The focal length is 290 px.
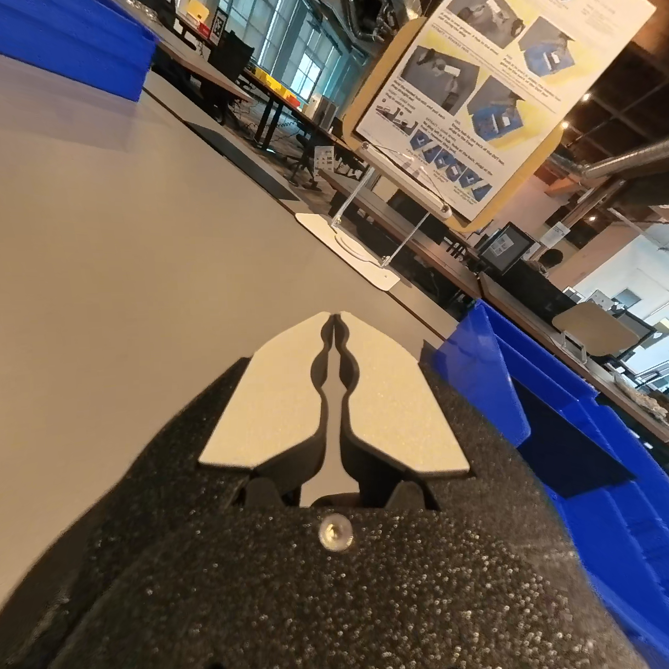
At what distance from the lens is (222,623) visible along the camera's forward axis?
40mm

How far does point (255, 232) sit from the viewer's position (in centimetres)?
39.5

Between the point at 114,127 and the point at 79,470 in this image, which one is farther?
the point at 114,127

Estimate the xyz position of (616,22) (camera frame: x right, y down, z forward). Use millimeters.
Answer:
(458, -507, 457)

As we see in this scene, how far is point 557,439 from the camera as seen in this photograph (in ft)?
0.997

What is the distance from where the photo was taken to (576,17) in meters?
0.460

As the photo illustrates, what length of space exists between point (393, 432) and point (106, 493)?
13.6 centimetres

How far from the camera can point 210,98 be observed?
2224 mm

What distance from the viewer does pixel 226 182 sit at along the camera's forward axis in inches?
18.25

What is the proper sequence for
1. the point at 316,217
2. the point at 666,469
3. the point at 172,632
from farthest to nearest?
the point at 666,469, the point at 316,217, the point at 172,632

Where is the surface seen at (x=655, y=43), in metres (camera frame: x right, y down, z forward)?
(3.109, -2.827, 2.728)

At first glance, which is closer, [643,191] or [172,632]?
[172,632]

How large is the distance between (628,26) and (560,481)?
0.714 meters

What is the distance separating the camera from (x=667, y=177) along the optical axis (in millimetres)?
3831

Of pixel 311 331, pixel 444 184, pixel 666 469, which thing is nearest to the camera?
pixel 311 331

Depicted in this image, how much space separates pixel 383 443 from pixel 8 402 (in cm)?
17.1

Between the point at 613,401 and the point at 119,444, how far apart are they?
2.270 metres

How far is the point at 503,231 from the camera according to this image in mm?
2104

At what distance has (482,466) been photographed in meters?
0.063

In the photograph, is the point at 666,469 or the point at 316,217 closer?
the point at 316,217

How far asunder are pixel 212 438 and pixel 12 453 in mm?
120

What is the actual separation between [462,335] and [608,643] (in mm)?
353

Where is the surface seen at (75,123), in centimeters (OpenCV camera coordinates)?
(-30.2, -24.8, 33.1)
